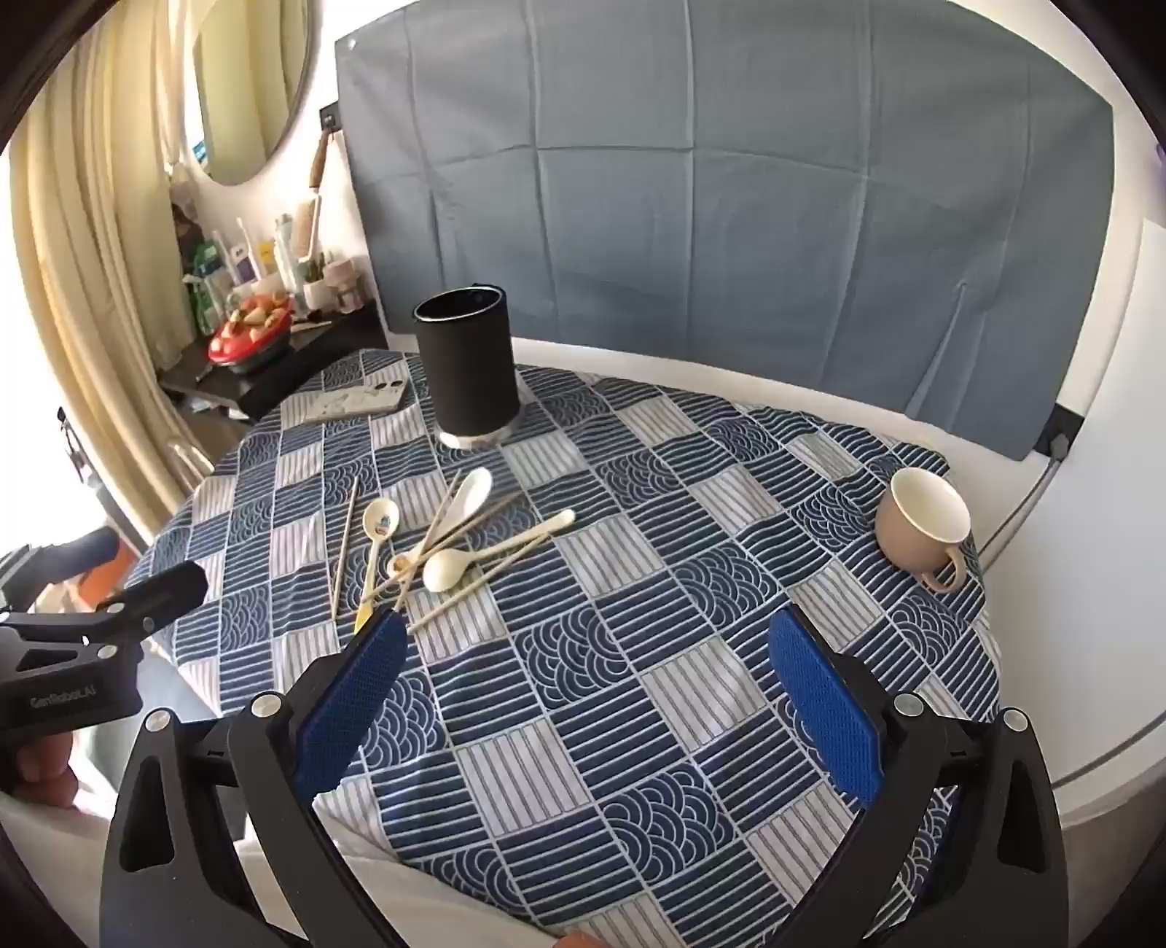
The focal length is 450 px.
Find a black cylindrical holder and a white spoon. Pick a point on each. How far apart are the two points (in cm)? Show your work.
Black cylindrical holder: at (463, 327), depth ≈ 41.9 cm
White spoon: at (447, 567), depth ≈ 37.3 cm
Offset in the image plane ≈ 22.8 cm
Depth offset = 41.9 - 37.3 = 4.6 cm
Straight-line distance = √(offset in the image plane² + depth offset²) = √(22.8² + 4.6²) = 23.3 cm
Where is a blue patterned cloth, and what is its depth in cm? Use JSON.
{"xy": [589, 748], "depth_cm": 27.2}
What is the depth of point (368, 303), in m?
0.74
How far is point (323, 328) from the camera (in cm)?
67.9
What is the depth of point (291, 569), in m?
0.39
